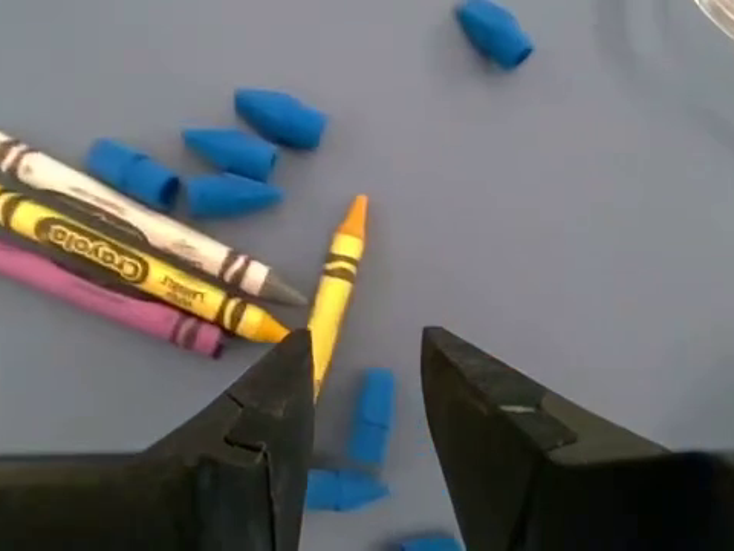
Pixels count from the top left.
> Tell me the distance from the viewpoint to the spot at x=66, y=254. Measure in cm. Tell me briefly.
Around 11.6 cm.
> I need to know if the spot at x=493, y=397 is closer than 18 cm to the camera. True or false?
True
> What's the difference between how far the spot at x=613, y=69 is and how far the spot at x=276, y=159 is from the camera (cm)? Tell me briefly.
Looks like 3.6 cm.
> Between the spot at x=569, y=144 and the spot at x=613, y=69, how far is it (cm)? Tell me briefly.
roughly 2.9 cm
